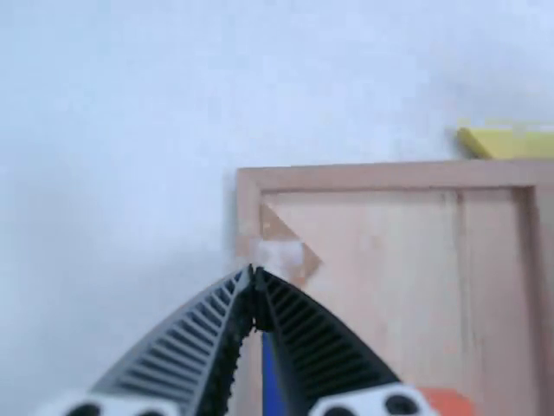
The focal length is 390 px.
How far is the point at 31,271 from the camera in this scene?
190mm

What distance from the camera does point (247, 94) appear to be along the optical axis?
0.180 meters

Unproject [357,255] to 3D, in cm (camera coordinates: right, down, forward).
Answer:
(3.4, 1.9, 16.4)

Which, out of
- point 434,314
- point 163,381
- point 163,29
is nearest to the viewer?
point 163,381

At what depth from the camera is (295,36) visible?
17.9 cm

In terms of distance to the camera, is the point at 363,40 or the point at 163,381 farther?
the point at 363,40

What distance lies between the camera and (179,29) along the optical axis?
0.624 feet

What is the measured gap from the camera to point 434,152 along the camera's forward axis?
164 millimetres

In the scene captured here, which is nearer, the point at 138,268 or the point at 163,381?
the point at 163,381

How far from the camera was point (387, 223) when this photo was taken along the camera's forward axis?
0.536 feet

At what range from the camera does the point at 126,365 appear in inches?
3.45

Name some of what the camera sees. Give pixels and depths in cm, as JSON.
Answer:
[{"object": "wooden tray", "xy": [381, 176], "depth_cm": 16.5}]

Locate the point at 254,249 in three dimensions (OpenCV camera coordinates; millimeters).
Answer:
(-10, 17, 172)

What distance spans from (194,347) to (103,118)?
142 millimetres

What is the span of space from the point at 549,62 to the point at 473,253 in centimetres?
8.4

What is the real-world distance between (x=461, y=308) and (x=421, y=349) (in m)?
0.023

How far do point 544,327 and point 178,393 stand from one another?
139 millimetres

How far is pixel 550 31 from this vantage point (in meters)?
0.161
